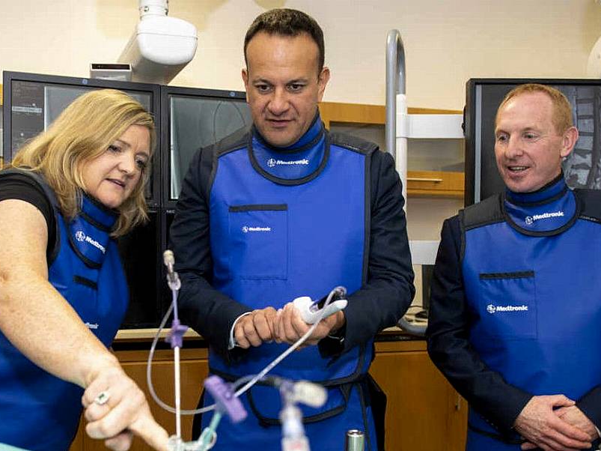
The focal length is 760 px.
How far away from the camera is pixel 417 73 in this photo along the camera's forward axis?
4488mm

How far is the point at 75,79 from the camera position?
7.35ft

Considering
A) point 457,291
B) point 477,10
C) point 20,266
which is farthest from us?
point 477,10

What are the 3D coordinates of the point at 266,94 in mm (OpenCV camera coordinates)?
(-69, -265, 1539)

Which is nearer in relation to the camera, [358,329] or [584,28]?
[358,329]

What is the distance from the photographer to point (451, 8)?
4537 mm

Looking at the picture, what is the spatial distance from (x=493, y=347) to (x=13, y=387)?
3.42ft

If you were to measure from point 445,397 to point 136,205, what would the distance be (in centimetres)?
215

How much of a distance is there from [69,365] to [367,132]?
331cm

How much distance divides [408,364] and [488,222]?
1.46 m

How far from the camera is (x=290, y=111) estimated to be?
154 centimetres

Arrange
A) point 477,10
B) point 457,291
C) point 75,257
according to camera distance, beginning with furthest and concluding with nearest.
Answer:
point 477,10
point 457,291
point 75,257

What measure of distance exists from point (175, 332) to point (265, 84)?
0.85 m

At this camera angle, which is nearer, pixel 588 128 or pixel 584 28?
pixel 588 128

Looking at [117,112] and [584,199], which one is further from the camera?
[584,199]

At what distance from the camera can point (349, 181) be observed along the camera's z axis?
159 cm

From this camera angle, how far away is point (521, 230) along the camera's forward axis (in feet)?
5.87

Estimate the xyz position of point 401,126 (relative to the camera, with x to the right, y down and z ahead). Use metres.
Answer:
(0.29, -0.29, 2.21)

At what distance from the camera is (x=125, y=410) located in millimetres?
780

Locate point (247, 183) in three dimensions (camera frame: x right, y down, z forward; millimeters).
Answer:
(-110, -86, 1583)

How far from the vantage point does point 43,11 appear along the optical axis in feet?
12.9

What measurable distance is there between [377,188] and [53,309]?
825mm

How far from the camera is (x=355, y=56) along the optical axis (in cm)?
440
